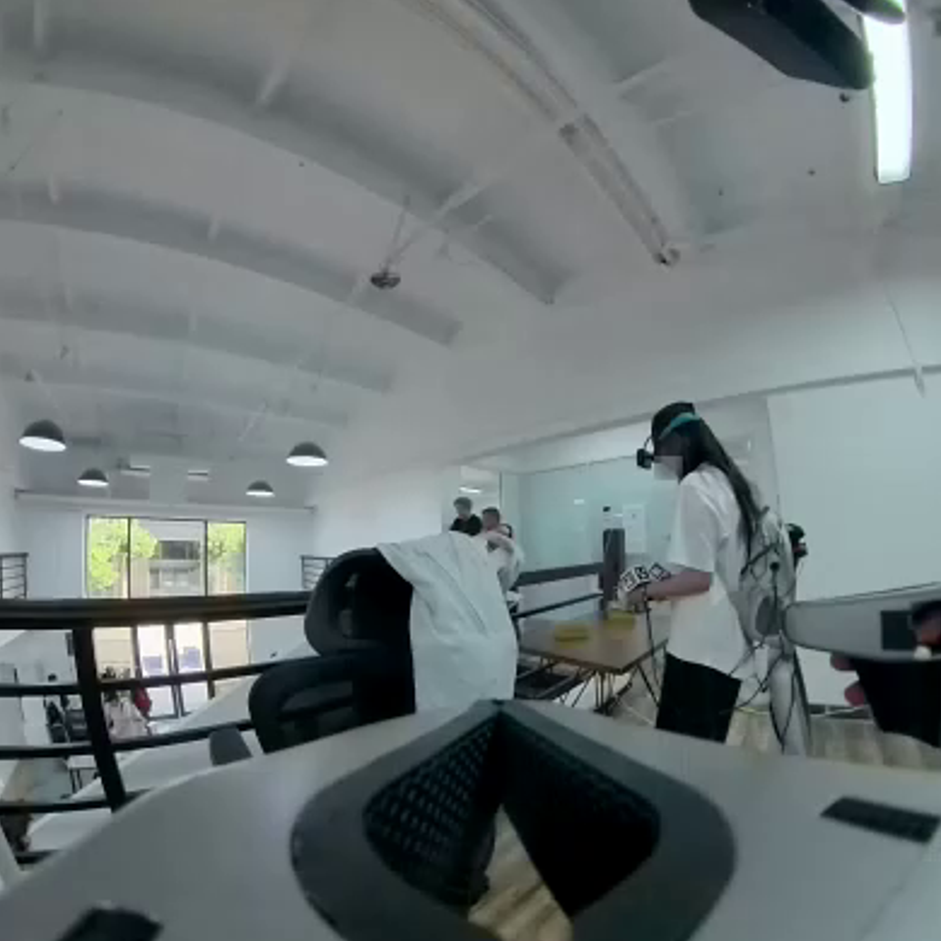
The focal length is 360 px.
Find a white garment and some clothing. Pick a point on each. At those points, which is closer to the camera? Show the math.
White garment: pixel (462, 630), depth ≈ 46.9 cm
Clothing: pixel (698, 700), depth ≈ 104.8 cm
Compare the depths: 46.9 < 104.8
Closer to the camera: white garment
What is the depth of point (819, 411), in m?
2.294
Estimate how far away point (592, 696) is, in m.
2.627
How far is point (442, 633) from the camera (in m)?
0.469
